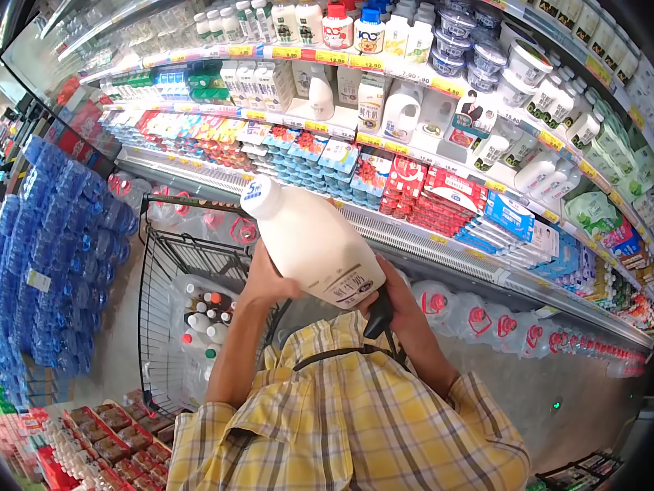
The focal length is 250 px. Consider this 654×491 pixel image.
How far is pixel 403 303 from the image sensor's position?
0.37m

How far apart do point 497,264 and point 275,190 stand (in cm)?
126.1

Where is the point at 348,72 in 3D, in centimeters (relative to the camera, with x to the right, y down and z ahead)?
(7.8, -56.8, 68.6)

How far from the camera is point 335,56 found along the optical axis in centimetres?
51.9

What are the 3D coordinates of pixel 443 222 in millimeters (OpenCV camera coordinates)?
(489, -95, 974)

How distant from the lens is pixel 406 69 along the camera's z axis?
1.633 feet

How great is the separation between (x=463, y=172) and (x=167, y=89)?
51.29 inches

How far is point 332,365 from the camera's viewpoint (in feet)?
1.29

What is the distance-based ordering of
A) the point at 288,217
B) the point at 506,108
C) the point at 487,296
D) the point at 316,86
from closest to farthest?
the point at 288,217 → the point at 506,108 → the point at 316,86 → the point at 487,296

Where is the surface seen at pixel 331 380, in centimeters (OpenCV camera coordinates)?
(0.9, 20.6, 34.5)

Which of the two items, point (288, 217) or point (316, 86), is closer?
point (288, 217)

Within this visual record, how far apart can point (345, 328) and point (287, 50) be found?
0.73 m

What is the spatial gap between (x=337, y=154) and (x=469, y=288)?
0.96m

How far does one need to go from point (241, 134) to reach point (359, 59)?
0.61m

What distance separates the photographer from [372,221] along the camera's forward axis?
3.875 ft

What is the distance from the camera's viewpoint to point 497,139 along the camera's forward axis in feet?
1.93

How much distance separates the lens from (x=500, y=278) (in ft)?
3.65

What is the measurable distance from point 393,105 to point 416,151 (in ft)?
0.67

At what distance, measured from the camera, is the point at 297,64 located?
27.78 inches

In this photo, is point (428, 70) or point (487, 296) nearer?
point (428, 70)

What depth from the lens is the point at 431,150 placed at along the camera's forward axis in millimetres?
787

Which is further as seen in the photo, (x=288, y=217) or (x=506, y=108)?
(x=506, y=108)

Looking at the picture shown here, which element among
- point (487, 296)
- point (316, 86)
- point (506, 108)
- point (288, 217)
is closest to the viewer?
point (288, 217)
